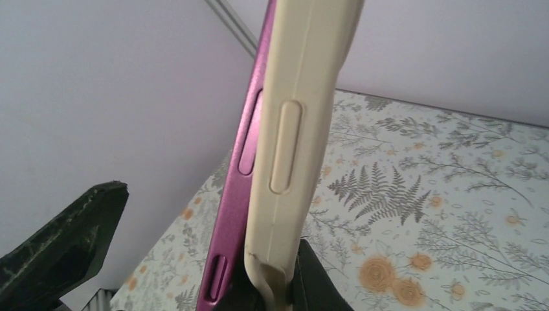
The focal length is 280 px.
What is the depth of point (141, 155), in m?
0.65
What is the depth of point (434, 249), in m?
0.33
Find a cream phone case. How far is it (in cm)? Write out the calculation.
Location: (291, 149)
Edges: (258, 141), (323, 156)
Apparent span = √((323 - 258)² + (156 - 141)²) = 67 px
True span ≈ 1.3 cm
Distance = focal length × true span / apparent span = 280 × 1.3 / 67 = 5.4 cm
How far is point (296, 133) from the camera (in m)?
0.05
